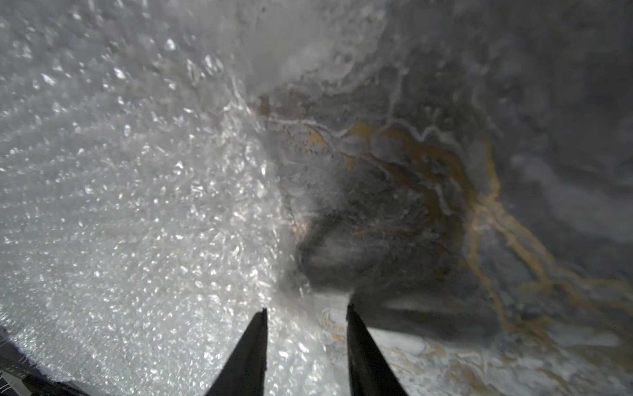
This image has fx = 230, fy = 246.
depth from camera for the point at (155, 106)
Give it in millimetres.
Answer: 87 mm.
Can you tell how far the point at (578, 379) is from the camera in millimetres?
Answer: 77 mm.
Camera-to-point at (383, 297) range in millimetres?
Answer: 88 mm.
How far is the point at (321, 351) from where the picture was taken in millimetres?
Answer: 111 mm.
